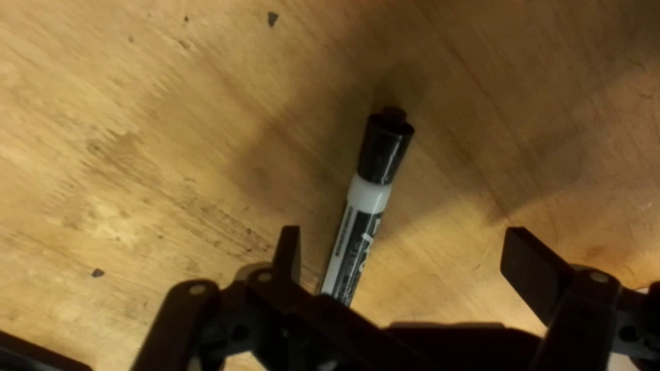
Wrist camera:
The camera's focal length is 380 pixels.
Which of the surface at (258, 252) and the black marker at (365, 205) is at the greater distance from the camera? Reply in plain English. Between the surface at (258, 252) and the black marker at (365, 205), the one lying at greater depth is the surface at (258, 252).
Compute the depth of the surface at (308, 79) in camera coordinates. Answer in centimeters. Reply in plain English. In this image, the depth of the surface at (308, 79) is roughly 14.0 centimeters.
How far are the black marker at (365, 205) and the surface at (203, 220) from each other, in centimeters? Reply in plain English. The distance of the black marker at (365, 205) from the surface at (203, 220) is about 7.3 centimeters.
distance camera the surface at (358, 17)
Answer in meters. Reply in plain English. In this image, the depth of the surface at (358, 17) is roughly 0.130 meters.
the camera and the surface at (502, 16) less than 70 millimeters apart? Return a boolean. False
